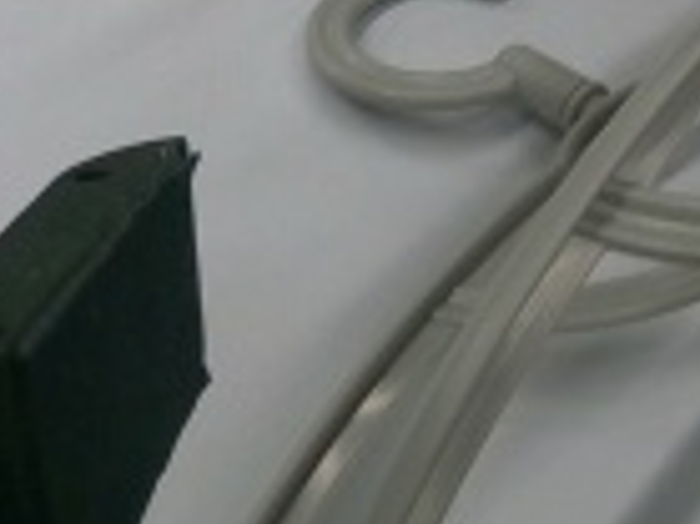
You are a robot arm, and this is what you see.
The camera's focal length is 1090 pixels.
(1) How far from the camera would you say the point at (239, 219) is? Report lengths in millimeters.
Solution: I'd estimate 242 millimeters.
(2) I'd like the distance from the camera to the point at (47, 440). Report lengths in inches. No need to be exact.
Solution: The camera is 3 inches from the point at (47, 440).
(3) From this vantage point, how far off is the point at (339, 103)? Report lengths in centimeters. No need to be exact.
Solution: Roughly 26 centimeters from the viewpoint.
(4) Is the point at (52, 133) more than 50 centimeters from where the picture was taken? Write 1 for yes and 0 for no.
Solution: 0
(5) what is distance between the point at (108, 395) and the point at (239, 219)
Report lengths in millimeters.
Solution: Looks like 160 millimeters.
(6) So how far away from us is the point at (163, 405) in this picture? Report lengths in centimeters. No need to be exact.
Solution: It's 9 centimeters away.
